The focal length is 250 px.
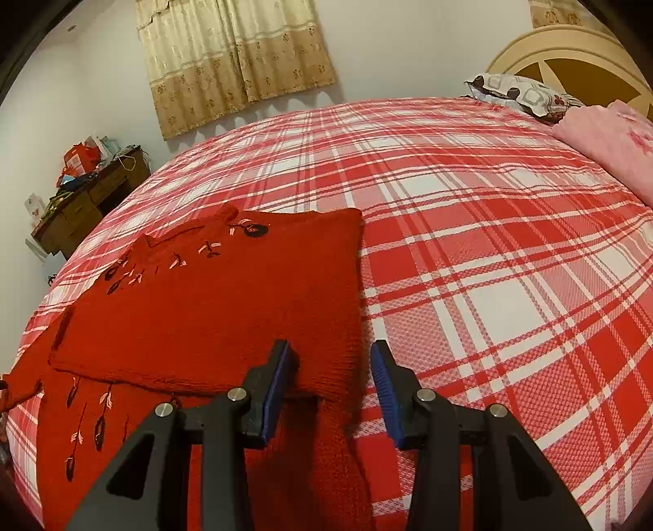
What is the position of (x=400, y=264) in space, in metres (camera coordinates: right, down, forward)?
(0.050, -0.010, 0.165)

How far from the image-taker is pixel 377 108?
2.162ft

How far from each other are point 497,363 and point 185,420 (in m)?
0.142

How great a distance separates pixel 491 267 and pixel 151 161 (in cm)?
286.3

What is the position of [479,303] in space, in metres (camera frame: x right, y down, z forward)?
(0.091, 0.015, 0.129)

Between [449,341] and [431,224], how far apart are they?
109 millimetres

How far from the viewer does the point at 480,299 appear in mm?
131

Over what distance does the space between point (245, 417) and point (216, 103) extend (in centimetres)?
235.1

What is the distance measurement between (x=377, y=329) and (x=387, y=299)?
2.2 centimetres

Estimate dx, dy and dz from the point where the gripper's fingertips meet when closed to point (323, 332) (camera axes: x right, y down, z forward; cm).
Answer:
(-0.3, -0.7, 0.8)

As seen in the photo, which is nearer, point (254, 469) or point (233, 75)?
point (254, 469)

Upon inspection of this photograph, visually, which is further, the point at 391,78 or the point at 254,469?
the point at 391,78

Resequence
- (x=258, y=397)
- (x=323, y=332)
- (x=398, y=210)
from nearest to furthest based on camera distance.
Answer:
(x=258, y=397), (x=323, y=332), (x=398, y=210)

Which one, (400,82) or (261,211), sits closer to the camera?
(261,211)

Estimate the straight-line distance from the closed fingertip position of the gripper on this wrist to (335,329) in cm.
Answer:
1.2

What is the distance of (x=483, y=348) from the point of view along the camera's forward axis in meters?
0.109

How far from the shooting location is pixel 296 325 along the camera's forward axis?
0.468ft

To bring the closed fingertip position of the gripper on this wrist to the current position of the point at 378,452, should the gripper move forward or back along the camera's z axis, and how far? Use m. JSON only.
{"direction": "back", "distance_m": 0.041}

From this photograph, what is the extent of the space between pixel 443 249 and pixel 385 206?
7.6cm

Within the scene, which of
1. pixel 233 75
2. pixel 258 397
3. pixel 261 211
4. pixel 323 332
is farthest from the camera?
pixel 233 75

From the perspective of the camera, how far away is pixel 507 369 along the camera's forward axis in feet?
0.318

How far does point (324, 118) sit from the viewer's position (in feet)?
2.098

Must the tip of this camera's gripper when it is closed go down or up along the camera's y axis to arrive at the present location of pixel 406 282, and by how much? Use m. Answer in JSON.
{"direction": "up", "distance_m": 0.034}

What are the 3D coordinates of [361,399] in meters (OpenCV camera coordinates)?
(0.017, 0.060, 0.112)

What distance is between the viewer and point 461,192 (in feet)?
0.714

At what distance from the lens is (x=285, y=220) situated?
0.238 meters

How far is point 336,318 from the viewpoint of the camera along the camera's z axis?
0.143 m
